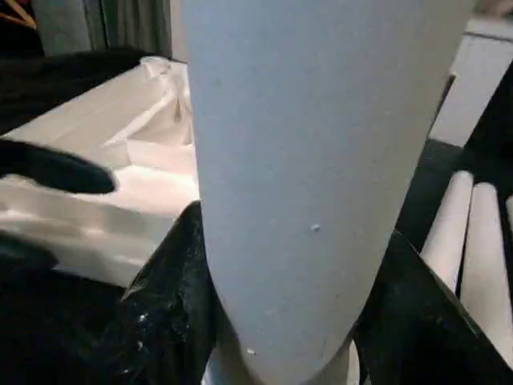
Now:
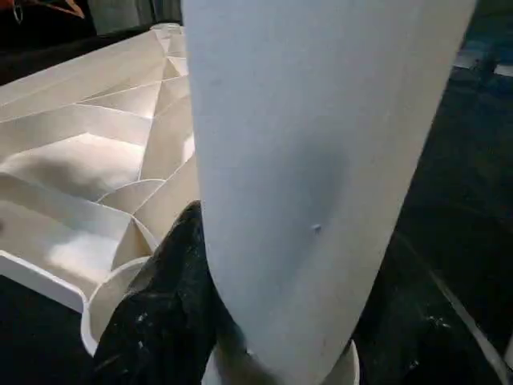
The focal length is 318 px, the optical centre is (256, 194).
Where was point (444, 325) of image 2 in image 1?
on the gripper
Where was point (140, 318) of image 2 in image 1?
on the gripper
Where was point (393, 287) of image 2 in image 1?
on the gripper
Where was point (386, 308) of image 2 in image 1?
on the gripper
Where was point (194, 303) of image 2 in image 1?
on the gripper
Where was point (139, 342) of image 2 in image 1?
on the gripper
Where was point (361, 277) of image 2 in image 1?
on the gripper
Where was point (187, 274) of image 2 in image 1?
on the gripper
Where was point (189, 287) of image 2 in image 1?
on the gripper
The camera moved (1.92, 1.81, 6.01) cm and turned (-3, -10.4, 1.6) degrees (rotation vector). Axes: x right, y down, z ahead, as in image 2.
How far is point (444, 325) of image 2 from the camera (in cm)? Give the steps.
In image 1: it moves with the camera, so can't triangulate
Depth ≈ 5.6 cm
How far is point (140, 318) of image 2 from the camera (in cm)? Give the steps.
In image 1: it moves with the camera, so can't triangulate
Depth ≈ 5.3 cm
